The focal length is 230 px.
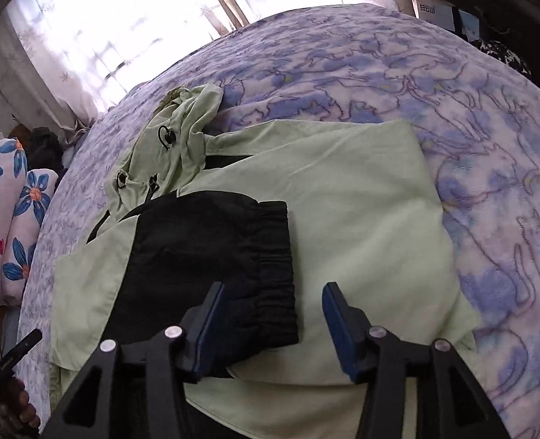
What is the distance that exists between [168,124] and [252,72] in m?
0.215

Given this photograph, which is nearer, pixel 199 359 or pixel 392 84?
pixel 199 359

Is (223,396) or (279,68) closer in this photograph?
(223,396)

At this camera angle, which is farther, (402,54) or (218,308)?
(402,54)

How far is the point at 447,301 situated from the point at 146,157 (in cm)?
39.7

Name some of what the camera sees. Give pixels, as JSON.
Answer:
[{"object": "bright curtained window", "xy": [103, 23]}]

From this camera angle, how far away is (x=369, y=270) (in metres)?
0.139

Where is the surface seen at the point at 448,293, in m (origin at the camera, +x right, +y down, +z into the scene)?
(0.107, 0.043, 0.103)

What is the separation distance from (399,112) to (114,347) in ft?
1.005

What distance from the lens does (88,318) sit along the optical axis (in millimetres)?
206

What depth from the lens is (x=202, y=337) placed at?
7.5 cm

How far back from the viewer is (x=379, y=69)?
272 millimetres

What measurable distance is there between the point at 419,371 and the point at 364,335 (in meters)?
0.027

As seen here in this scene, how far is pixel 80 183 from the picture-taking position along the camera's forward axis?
51.5 cm

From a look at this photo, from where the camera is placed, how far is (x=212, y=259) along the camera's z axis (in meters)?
0.179

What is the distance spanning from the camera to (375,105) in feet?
0.761

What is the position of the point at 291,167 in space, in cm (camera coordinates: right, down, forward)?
(2.0, -4.9, 21.7)

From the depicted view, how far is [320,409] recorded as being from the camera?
10.4cm
